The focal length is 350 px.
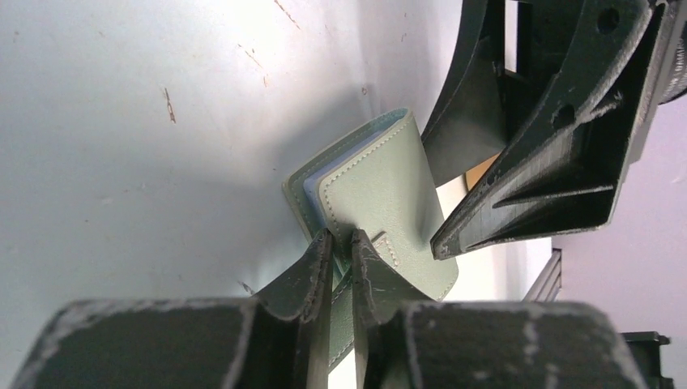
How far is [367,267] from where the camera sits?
99mm

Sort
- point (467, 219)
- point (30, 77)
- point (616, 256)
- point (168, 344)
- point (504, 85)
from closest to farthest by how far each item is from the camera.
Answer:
point (168, 344)
point (30, 77)
point (467, 219)
point (504, 85)
point (616, 256)

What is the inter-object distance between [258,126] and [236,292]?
0.064m

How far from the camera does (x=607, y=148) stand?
14.3 cm

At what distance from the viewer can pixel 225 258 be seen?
0.125 meters

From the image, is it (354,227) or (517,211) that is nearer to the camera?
(354,227)

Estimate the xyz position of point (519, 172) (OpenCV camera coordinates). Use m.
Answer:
(0.073, -0.010, 0.144)

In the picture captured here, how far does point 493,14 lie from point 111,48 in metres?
0.163

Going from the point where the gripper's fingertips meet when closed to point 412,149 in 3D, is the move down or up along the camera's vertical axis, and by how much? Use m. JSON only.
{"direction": "up", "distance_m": 0.040}

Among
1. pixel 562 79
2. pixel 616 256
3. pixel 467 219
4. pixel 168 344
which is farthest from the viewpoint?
pixel 616 256

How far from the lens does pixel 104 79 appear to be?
9.6 centimetres

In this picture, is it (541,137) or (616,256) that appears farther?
(616,256)

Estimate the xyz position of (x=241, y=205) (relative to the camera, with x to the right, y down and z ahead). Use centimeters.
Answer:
(-3.9, 0.4, 13.0)

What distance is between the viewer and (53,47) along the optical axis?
0.287 feet

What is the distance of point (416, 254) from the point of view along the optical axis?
6.86 inches

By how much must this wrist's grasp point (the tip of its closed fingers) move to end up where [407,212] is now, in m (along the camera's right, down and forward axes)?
(0.032, -0.010, 0.018)

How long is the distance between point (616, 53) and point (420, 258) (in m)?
0.114

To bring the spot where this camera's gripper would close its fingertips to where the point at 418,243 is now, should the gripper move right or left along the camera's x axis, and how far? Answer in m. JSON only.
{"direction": "right", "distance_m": 0.038}

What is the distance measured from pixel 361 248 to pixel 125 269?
0.072 metres

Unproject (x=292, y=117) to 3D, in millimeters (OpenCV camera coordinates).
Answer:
(-22, -34, 149)

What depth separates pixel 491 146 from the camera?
0.691ft

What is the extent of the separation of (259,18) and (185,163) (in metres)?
0.065

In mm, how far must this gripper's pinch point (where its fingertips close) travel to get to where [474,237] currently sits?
64

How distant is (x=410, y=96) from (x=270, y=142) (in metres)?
0.119

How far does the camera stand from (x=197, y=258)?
4.62 inches

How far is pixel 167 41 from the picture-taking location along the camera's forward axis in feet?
0.356

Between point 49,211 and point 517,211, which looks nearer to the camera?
point 49,211
